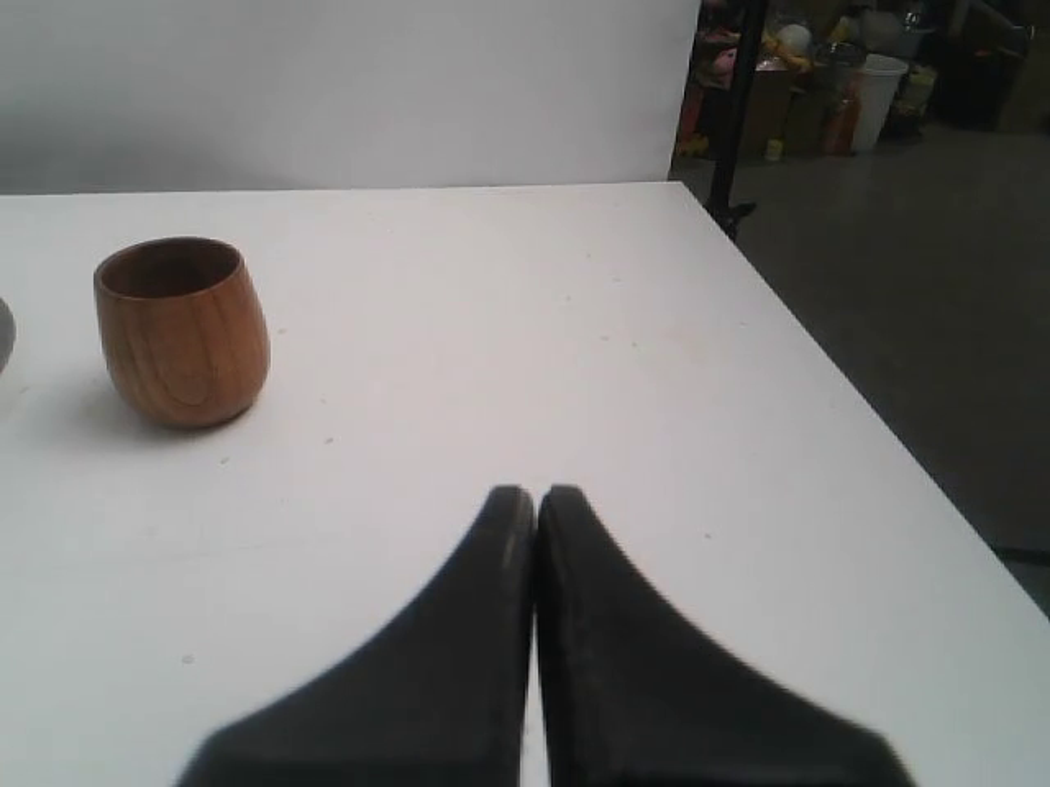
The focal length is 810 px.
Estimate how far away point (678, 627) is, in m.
0.08
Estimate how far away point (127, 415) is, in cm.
42.1
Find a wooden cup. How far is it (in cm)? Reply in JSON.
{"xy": [181, 315], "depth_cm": 37.5}
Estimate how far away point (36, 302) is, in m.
0.51
